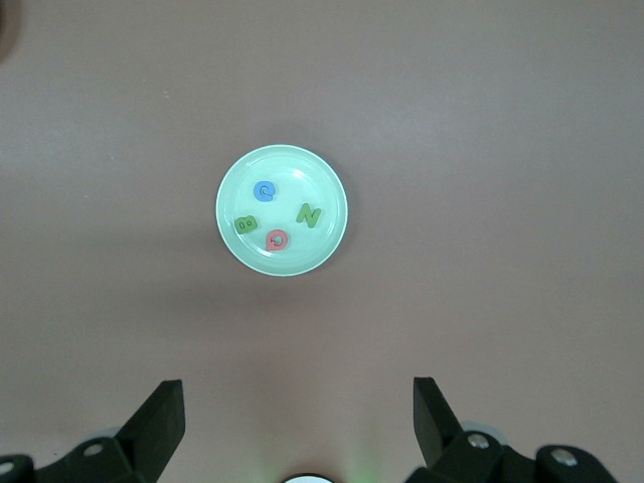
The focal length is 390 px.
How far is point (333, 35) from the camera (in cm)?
56.4
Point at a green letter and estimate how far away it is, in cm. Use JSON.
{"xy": [305, 213], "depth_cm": 60.7}
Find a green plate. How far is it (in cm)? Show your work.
Pixel: (283, 210)
Edges: (235, 164), (328, 257)
Apparent size = √((328 − 235)² + (257 − 164)²) = 132 px
Physical size ≈ 19.8 cm
Distance from the camera = focal length × physical size ÷ apparent size = 390 × 19.8 ÷ 132 = 58.5 cm
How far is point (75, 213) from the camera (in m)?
0.618
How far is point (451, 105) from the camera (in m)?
0.578
